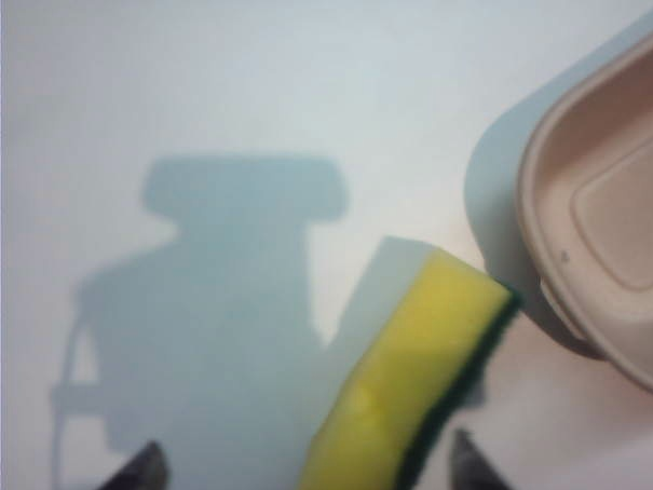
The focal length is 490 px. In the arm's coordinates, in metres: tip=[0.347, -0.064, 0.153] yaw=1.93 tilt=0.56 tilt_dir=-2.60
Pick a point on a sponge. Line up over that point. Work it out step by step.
Sponge: pixel (423, 362)
Going straight down, the gripper lands at: (362, 358)
Error right in the image ≈ 0.025 m
Error up in the image ≈ 0.008 m
Image right, in the arm's axes = (cos(yaw), sin(yaw)) = (cos(1.93), sin(1.93)) = (-0.352, 0.936)
Image up, in the arm's axes = (-sin(yaw), cos(yaw)) = (-0.936, -0.352)
Move = error right × image right + error up × image up = 0.025 × (-0.352, 0.936) + 0.008 × (-0.936, -0.352) = (-0.016, 0.021) m
New position = tip + move = (0.347, -0.064) + (-0.016, 0.021) = (0.331, -0.043) m
Distance to move = √((-0.016)² + 0.021²) = 0.026 m
Lined up to begin with (within 0.02 m)? 0.026 ≥ 0.02, so no
